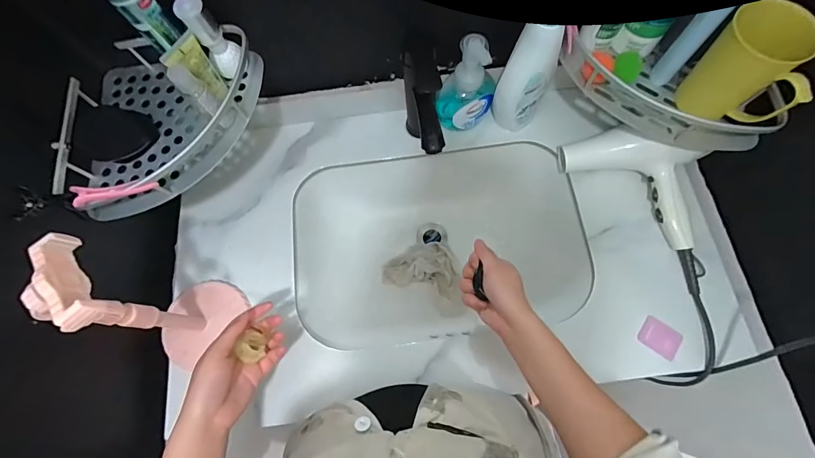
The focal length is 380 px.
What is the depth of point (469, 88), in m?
0.526
